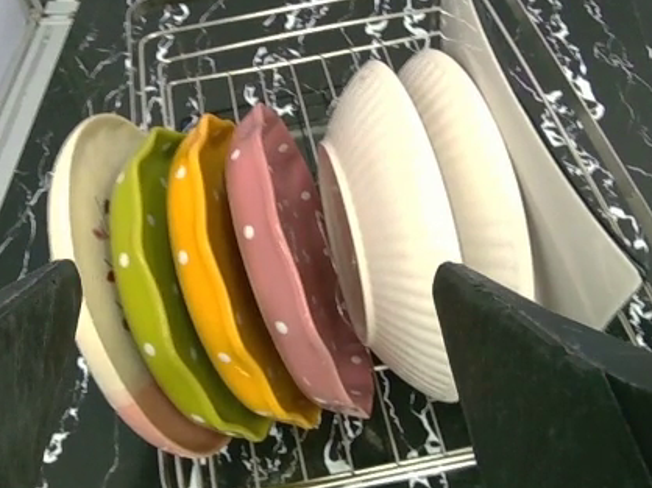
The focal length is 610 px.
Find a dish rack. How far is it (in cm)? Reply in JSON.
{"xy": [279, 39], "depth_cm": 62.7}
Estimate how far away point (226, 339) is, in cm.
28.5
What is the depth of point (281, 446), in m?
0.417
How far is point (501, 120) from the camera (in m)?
0.272
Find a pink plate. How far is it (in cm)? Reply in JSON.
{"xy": [273, 195], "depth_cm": 29.1}
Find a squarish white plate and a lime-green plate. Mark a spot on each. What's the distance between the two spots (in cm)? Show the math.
Squarish white plate: pixel (387, 212), depth ≈ 28.8 cm
Lime-green plate: pixel (163, 329), depth ≈ 28.3 cm
Difference across the image ≈ 11.8 cm
Depth difference = 28.8 - 28.3 = 0.5 cm
Distance = sqrt(difference across the image^2 + depth difference^2) = sqrt(11.8^2 + 0.5^2) = 11.8 cm
